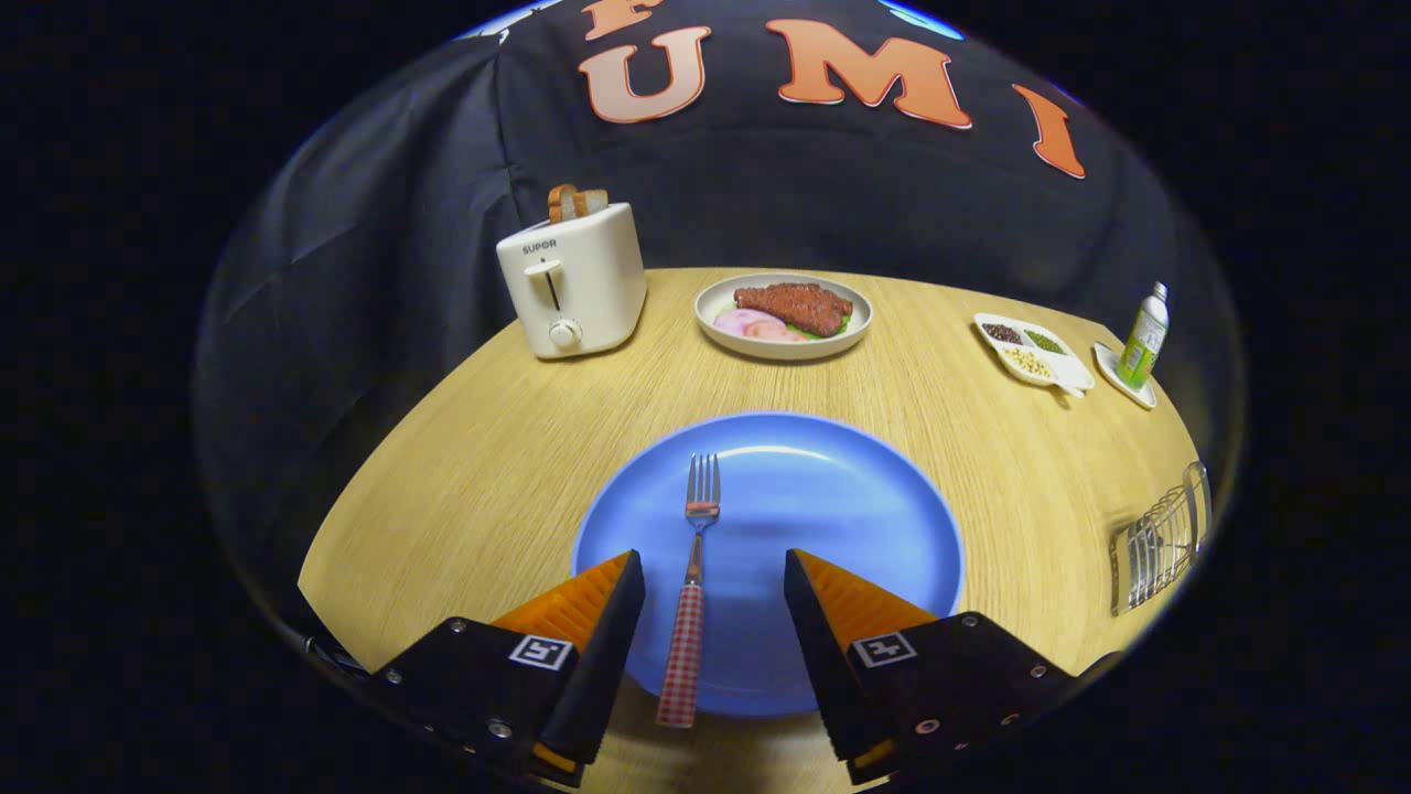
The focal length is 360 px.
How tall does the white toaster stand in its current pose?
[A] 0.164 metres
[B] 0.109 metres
[A]

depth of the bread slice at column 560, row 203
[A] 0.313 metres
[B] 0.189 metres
[A]

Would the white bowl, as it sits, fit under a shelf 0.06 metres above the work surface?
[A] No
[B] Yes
[B]

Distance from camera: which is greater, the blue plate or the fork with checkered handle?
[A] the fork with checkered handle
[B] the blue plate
[B]

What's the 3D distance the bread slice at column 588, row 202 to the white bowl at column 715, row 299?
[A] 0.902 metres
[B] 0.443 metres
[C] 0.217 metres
[C]

